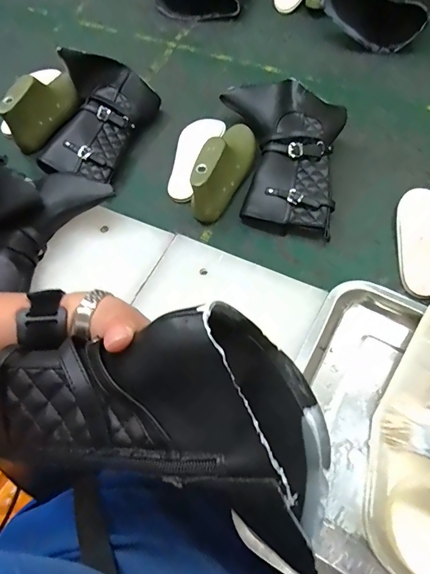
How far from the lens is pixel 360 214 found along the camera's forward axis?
55.9 centimetres

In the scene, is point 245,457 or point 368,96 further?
point 368,96

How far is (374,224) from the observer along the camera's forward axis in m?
0.553

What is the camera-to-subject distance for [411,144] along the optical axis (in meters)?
0.630

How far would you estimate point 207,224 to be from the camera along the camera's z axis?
579 mm

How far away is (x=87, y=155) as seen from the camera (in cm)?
60.3

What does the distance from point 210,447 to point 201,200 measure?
400 millimetres

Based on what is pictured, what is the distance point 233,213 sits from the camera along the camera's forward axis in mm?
583

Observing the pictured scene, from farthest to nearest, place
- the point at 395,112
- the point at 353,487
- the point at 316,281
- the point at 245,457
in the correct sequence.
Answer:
1. the point at 395,112
2. the point at 316,281
3. the point at 353,487
4. the point at 245,457

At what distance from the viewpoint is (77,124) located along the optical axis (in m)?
0.631

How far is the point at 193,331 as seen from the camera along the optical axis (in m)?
0.203

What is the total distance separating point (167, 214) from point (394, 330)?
0.347 meters

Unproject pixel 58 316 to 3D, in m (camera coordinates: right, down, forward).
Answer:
(-0.120, 0.023, 0.303)

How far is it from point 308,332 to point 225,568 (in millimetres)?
239

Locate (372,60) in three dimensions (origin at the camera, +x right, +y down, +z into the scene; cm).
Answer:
(29.2, -42.1, 73.3)

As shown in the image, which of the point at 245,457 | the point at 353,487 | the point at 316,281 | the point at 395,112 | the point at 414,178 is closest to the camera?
the point at 245,457

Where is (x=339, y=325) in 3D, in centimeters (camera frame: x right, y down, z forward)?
(13.9, 4.3, 44.2)

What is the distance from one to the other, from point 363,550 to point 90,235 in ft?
1.493

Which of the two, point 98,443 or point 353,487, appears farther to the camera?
point 353,487

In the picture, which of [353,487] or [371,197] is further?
[371,197]

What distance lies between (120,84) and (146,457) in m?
0.621

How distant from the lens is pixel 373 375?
1.373ft

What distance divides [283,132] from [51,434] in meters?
0.508
